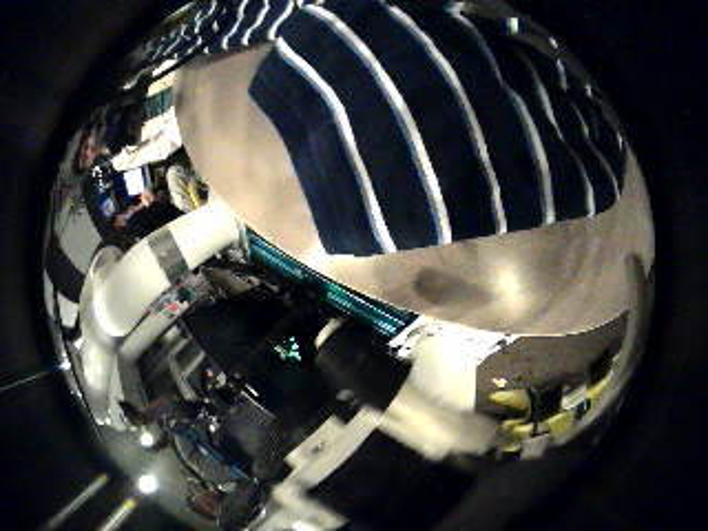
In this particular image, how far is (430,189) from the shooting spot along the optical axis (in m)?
0.067

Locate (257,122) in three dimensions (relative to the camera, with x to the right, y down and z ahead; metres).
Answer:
(-0.068, -0.105, 0.092)

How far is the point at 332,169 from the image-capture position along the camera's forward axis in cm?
7.2

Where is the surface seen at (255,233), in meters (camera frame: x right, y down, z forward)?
(-0.173, -0.052, 0.285)

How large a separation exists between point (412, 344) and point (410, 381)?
2.47 inches

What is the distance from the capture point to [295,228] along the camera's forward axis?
13.6 cm

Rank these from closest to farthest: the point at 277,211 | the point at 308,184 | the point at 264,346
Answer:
the point at 308,184
the point at 277,211
the point at 264,346

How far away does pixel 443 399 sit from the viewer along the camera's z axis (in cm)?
12.6

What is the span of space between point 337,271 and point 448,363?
0.174 meters

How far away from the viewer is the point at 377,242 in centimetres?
7.8

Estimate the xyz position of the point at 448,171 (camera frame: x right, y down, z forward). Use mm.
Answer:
(44, -40, 61)

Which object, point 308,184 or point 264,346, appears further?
point 264,346

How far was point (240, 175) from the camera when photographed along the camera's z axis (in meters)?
0.131

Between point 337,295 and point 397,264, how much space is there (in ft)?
0.577

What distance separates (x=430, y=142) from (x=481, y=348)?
0.819 ft

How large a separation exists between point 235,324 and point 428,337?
1.085 feet

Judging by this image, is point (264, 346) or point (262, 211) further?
point (264, 346)

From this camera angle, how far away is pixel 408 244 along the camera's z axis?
0.249ft

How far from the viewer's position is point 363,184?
71 mm

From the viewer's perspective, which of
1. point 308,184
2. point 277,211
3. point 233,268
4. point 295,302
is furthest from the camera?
point 233,268

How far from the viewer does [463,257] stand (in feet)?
0.283

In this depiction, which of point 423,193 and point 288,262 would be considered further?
point 288,262

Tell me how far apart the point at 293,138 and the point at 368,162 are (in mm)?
45
